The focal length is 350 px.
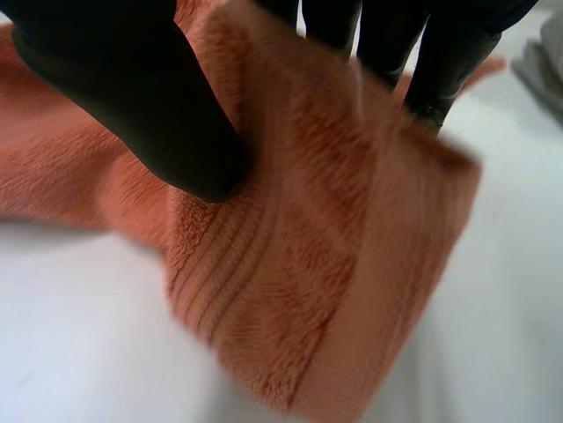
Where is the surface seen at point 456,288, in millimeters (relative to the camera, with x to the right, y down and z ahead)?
(100, 45, 194)

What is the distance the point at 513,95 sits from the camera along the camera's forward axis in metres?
0.352

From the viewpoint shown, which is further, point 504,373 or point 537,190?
point 537,190

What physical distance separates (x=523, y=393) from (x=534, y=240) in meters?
0.098

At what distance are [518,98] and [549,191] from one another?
149 mm

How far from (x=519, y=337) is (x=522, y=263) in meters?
0.048

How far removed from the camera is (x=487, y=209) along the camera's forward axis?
0.232 meters

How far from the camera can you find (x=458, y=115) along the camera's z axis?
31.9cm

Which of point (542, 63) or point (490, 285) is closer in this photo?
point (490, 285)

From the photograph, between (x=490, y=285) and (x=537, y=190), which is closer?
(x=490, y=285)

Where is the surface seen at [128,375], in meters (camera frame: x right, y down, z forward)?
(-0.073, 0.082, 0.168)

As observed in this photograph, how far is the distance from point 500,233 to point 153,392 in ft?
0.720

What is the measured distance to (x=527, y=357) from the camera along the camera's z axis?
0.555 ft

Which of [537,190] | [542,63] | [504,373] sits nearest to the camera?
[504,373]

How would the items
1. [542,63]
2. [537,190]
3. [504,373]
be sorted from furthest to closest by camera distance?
[542,63]
[537,190]
[504,373]

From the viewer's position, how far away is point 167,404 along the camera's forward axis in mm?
162

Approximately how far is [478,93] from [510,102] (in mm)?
30

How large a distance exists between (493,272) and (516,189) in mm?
85

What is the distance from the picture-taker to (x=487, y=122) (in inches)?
12.28

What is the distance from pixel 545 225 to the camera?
225 millimetres

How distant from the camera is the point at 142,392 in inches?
6.47

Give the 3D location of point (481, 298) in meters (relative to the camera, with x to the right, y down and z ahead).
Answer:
(0.110, 0.049, 0.187)

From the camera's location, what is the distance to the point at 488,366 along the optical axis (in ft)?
0.561
